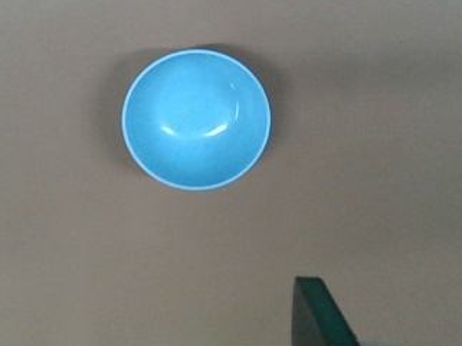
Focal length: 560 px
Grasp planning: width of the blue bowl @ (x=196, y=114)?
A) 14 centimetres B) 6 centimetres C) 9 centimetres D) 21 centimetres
A
